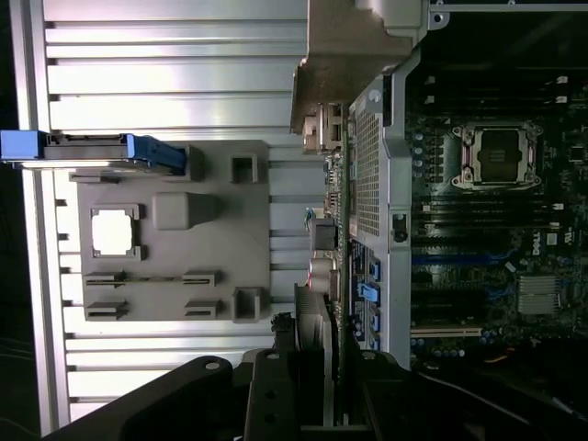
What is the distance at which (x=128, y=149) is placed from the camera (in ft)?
0.835

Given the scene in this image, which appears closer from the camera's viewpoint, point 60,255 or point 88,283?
point 88,283

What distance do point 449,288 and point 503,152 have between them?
16.4 centimetres

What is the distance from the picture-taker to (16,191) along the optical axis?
126.4 centimetres

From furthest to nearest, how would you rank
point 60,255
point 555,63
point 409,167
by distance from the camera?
point 60,255 → point 555,63 → point 409,167

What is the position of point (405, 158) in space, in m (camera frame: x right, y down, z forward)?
(0.079, -0.047, 0.253)

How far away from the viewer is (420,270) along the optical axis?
0.412 meters

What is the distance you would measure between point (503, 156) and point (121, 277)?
453 mm

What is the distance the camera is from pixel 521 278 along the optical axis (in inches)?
16.11

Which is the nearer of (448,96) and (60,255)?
(448,96)

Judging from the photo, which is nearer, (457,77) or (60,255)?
(457,77)

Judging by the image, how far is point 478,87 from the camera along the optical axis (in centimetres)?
39.4

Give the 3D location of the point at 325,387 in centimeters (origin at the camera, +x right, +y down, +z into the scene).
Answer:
(1.1, 5.3, 11.7)

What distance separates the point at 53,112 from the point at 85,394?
340 millimetres

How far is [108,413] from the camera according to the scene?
0.257ft

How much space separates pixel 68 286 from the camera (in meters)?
0.429

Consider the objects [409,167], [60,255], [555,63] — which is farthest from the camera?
[60,255]

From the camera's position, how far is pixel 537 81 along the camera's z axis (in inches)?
15.51

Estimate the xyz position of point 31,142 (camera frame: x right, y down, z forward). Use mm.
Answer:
(-188, -59, 257)

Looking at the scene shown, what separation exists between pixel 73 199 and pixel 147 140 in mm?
217

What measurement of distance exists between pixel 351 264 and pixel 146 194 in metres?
0.247

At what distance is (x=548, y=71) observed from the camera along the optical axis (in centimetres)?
39.2
